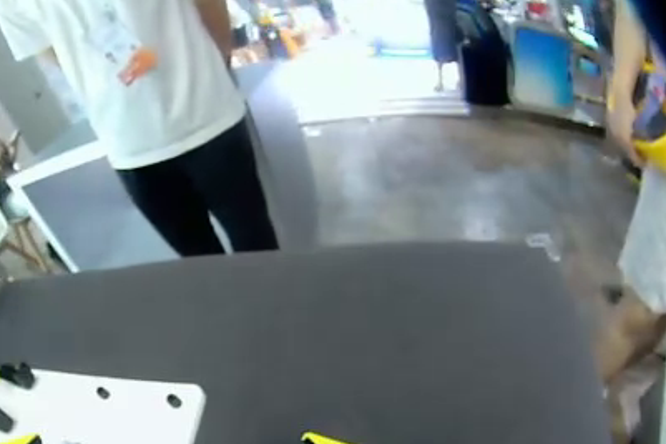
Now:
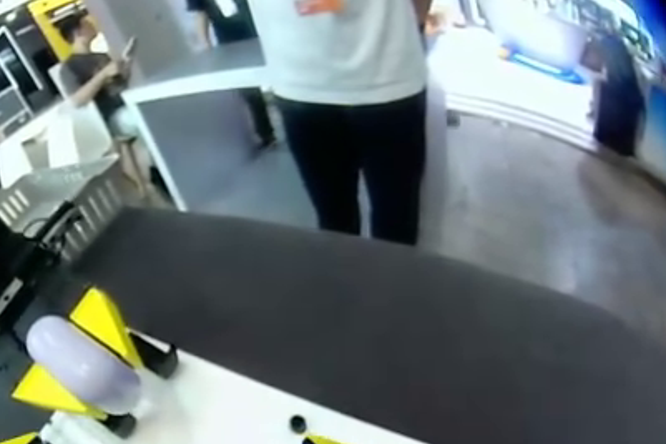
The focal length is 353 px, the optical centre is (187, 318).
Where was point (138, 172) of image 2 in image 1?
[37, 250]
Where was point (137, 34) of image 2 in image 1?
[20, 114]
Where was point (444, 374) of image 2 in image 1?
[209, 337]
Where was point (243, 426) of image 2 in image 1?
[74, 404]
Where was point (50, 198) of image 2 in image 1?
out of view
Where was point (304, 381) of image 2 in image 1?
[112, 367]
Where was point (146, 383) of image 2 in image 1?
[20, 396]
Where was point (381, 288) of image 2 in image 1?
[166, 293]
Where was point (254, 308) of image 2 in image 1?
[83, 330]
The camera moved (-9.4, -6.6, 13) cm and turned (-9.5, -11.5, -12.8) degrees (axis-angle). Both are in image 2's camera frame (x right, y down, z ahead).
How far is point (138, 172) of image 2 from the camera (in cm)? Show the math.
In image 1: (37, 250)
Lens distortion: too large to triangulate
Depth by eye ≈ 216.9 cm
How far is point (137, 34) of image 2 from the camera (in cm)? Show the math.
In image 1: (20, 114)
Lens distortion: too large to triangulate
Depth by eye ≈ 226.3 cm
